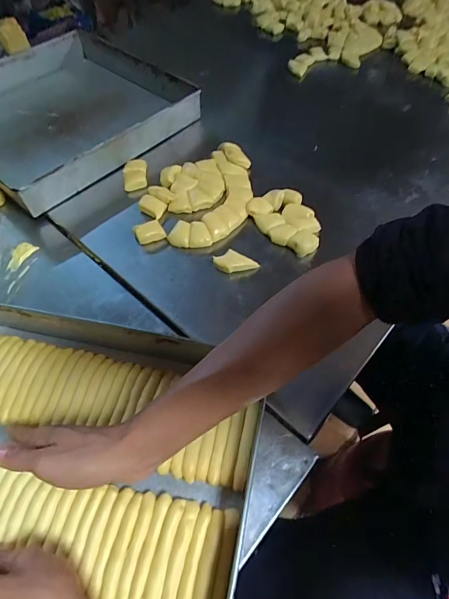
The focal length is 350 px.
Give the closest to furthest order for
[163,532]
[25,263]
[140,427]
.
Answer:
1. [140,427]
2. [163,532]
3. [25,263]

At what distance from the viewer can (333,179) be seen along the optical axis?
2.371 ft

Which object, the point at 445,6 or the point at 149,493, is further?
the point at 445,6

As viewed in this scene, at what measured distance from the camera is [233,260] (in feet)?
1.703

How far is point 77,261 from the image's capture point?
553 millimetres

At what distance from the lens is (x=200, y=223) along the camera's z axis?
55.1 centimetres

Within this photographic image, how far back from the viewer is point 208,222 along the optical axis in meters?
0.553

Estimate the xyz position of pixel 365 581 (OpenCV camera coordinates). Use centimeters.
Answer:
(17.1, 34.0, 42.5)

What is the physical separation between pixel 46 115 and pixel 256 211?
20.92 inches

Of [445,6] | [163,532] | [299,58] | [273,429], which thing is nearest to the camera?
[163,532]

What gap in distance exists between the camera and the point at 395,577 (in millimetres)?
425

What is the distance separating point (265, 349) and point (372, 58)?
0.965 meters

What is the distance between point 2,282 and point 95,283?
135mm

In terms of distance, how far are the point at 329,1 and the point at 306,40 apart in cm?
20.4

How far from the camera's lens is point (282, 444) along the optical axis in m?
0.407

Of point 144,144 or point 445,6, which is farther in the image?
point 445,6

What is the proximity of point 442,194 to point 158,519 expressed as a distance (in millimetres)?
676

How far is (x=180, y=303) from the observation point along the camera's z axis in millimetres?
492

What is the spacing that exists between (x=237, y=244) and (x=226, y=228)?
3.5 centimetres

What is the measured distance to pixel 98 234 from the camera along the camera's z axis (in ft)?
1.845

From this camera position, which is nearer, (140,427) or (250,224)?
(140,427)

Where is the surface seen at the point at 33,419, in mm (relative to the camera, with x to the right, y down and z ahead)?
(-219, 138, 404)

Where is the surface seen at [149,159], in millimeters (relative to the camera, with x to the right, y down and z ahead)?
(-145, -270, 683)
